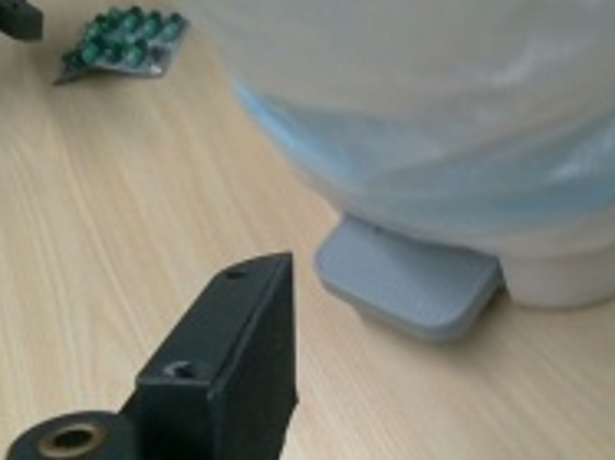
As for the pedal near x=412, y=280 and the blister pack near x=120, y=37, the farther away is the blister pack.
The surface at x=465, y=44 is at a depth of 15.5 cm.
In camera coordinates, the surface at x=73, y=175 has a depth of 40.3 cm.
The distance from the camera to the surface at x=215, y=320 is 8.7 cm.
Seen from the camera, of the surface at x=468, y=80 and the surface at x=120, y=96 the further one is the surface at x=120, y=96.
